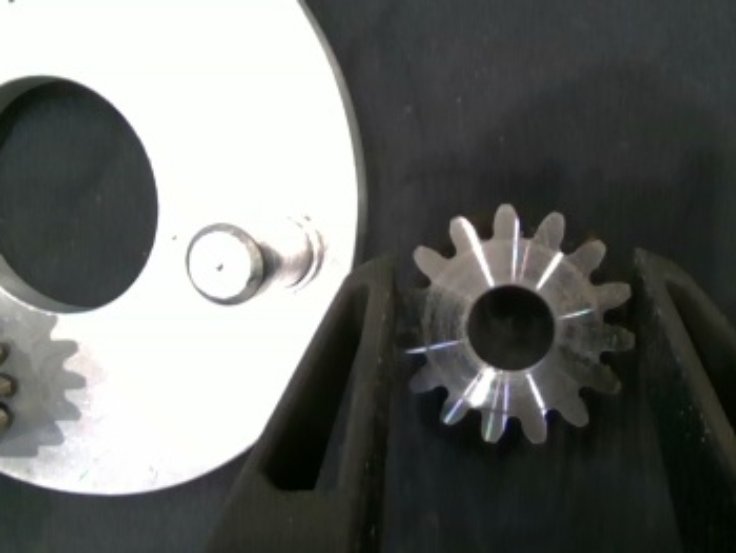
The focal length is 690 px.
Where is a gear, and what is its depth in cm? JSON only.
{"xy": [516, 297], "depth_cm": 12.4}
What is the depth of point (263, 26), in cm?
13.2
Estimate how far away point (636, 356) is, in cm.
13.6
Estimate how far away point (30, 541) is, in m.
0.17
